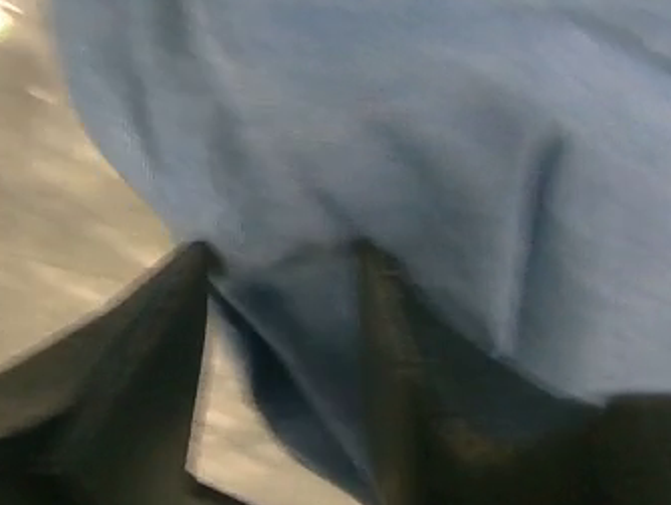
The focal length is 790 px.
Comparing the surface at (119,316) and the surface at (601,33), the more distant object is the surface at (601,33).
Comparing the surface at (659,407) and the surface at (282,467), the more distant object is the surface at (282,467).
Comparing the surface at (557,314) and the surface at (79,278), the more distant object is the surface at (79,278).
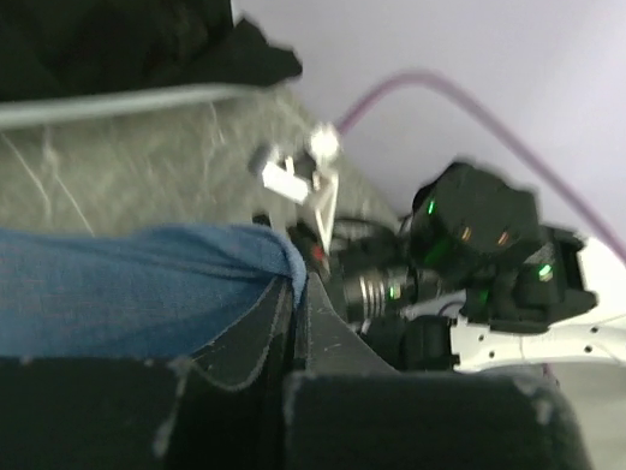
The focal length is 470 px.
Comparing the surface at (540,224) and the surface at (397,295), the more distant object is the surface at (397,295).
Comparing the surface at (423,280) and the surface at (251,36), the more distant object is the surface at (251,36).
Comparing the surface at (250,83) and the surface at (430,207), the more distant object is the surface at (250,83).
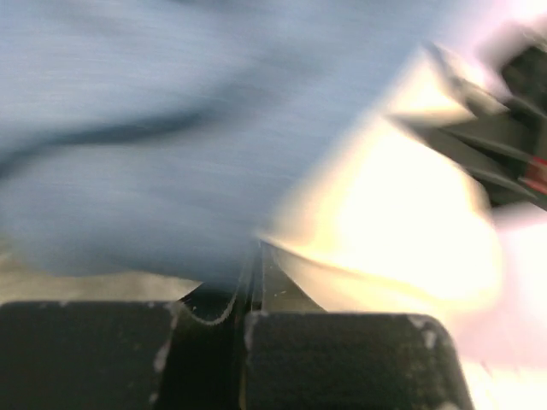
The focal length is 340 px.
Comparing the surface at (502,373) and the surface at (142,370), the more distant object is the surface at (502,373).
